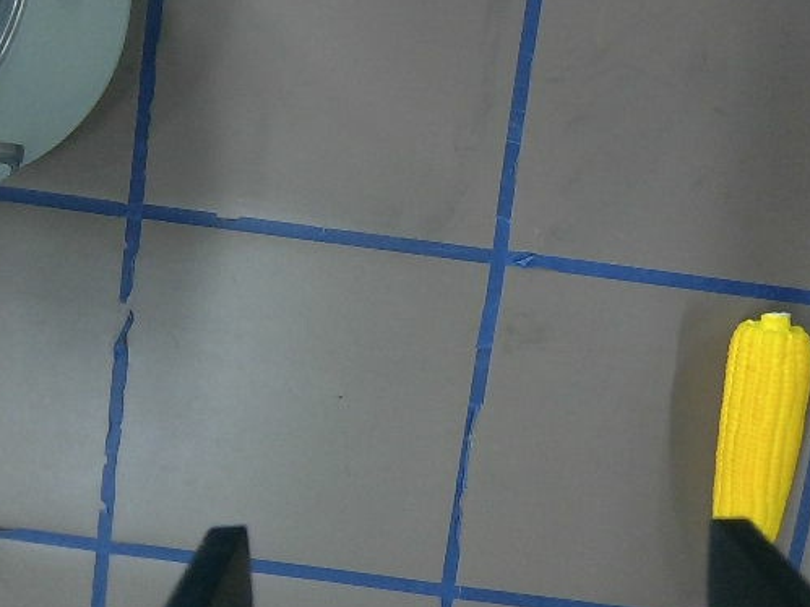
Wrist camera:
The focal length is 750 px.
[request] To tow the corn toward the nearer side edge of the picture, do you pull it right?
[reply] yes
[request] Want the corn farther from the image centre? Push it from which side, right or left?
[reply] left
